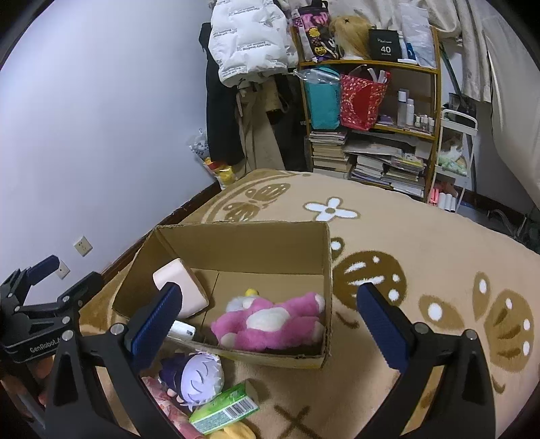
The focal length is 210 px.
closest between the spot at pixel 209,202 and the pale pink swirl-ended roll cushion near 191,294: The pale pink swirl-ended roll cushion near 191,294.
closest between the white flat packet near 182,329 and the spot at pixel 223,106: The white flat packet near 182,329.
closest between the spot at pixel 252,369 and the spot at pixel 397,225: The spot at pixel 252,369.
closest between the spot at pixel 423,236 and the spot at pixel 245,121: The spot at pixel 423,236.
